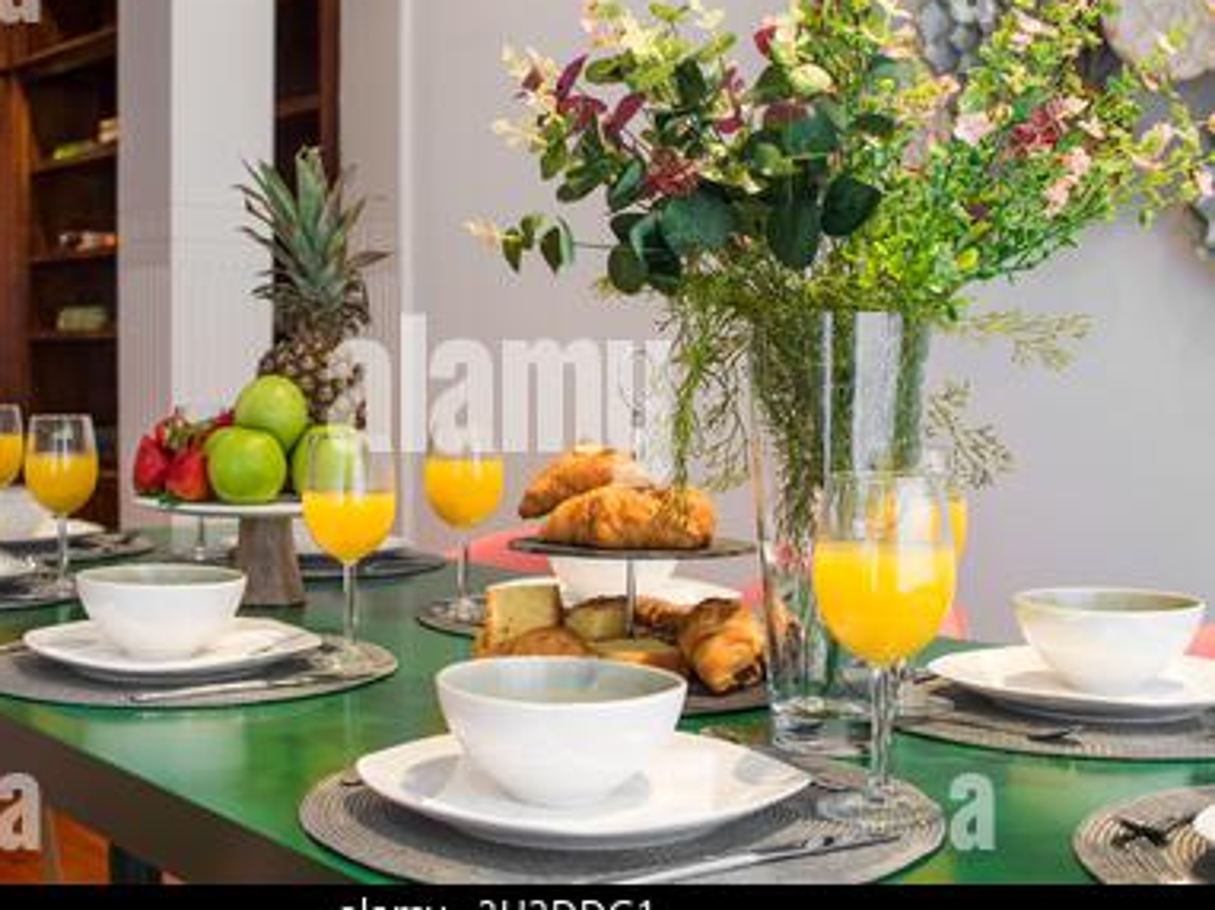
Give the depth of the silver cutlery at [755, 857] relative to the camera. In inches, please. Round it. Roughly 58in.
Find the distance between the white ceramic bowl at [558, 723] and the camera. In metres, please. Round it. The camera is 1.49m from the white ceramic bowl at [558, 723].
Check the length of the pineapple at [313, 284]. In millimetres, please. Maybe 280mm.
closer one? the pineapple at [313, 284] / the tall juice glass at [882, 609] That would be the tall juice glass.
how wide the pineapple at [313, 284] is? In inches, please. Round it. 5in, roughly.
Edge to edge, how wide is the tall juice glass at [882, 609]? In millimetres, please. Best guess: 82mm.
